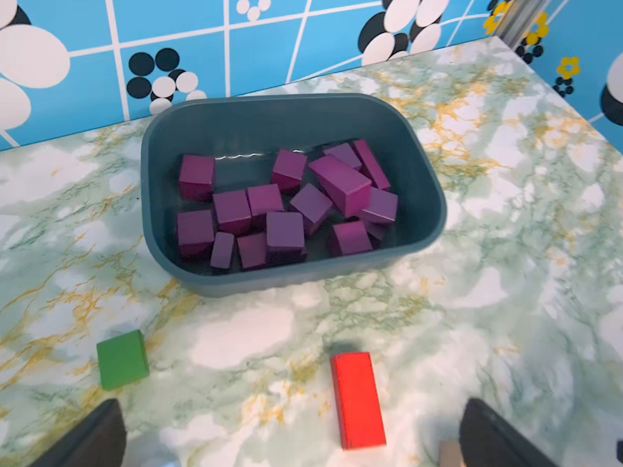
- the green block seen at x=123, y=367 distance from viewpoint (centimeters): 24.3
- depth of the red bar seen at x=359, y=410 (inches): 10.0
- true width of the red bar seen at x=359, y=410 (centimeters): 3.1
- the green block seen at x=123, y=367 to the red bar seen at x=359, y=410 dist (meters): 0.173
